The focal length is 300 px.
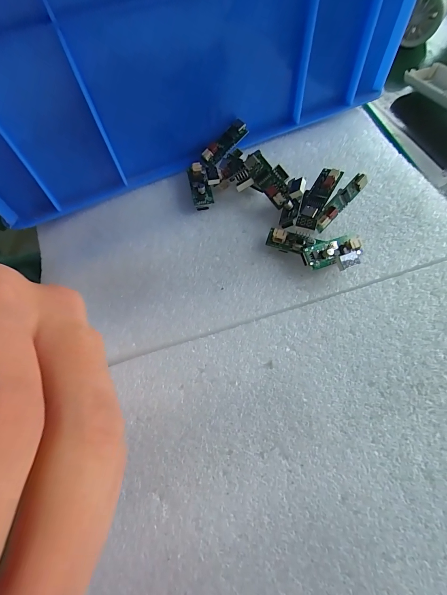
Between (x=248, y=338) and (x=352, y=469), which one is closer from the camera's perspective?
(x=352, y=469)

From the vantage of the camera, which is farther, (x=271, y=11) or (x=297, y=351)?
(x=271, y=11)

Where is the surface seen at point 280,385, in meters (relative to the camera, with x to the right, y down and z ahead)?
(0.028, 0.044, 0.149)

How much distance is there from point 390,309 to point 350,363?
0.132ft

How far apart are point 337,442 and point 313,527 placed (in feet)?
0.114

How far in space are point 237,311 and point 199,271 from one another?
3.7 cm

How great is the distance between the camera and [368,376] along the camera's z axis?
14.8 cm

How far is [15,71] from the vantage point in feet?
0.493

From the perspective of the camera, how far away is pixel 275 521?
123 mm

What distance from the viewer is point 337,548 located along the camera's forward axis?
0.118 m

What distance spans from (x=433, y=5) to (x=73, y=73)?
40.8 cm

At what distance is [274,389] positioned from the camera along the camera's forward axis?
0.148 metres

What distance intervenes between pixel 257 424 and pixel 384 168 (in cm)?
20.0

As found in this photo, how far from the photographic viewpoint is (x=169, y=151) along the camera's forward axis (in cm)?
23.8

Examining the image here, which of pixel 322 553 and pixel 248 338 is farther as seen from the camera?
pixel 248 338

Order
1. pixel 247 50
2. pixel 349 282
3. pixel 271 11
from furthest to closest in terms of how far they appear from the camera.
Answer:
pixel 247 50
pixel 271 11
pixel 349 282

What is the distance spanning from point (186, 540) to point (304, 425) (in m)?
0.069

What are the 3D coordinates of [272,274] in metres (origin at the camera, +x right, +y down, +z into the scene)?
(0.030, -0.014, 0.181)

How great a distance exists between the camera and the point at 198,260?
189mm

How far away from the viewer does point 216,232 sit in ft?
0.652

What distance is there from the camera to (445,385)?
0.145 metres

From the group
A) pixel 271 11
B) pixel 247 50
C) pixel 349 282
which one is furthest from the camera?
pixel 247 50

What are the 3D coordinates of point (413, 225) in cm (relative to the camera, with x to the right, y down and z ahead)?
(12.1, -4.6, 19.0)
